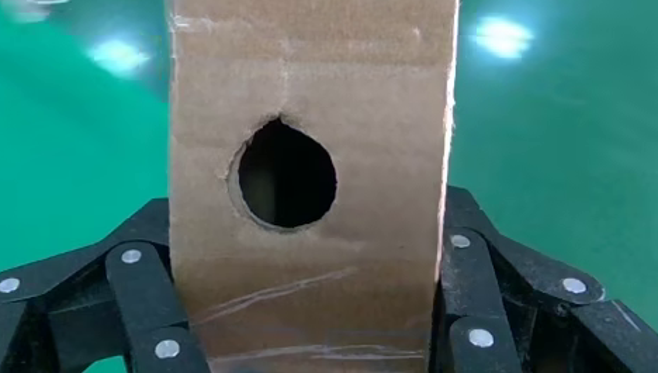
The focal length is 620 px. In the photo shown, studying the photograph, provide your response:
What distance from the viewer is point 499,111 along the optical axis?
0.64 m

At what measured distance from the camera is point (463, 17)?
674 mm

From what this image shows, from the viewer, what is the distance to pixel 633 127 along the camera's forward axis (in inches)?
26.10

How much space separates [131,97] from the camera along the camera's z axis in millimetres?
585

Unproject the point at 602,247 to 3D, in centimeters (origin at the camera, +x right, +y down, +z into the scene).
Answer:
(26.5, 5.8, 61.7)

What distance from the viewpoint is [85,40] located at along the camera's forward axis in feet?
1.96

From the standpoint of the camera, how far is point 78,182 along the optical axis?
1.814ft

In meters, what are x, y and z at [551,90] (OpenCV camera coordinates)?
(0.235, -0.102, 0.661)

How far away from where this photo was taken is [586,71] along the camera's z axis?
67.5 cm

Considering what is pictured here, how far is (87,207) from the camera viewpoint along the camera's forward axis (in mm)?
547

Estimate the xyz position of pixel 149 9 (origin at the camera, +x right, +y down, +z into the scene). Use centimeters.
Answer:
(-18.7, -18.4, 61.7)

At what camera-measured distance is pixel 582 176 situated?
63.7 centimetres
